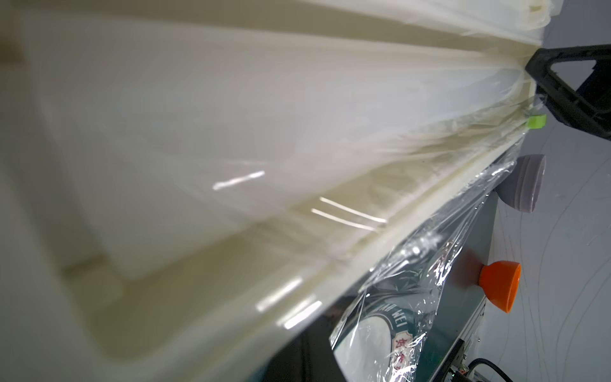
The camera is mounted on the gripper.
Compared with pixel (555,235), is pixel (538,171) farther from the camera? True or false?
Answer:
False
Depth-wise, pixel (494,286) or pixel (314,361): which comes first?
Answer:
Pixel (314,361)
What is the range offset of pixel (511,246) behind pixel (326,363)?
Answer:
About 19.1 inches
Could you work out the distance between pixel (511,246) and pixel (494,286)?
Answer:
About 5.5 inches
Find the distance between pixel (540,251) and the camera.
Answer:
About 20.0 inches
What's the 3D distance pixel (314,361) to pixel (540,251)?
Answer:
About 28.6 inches
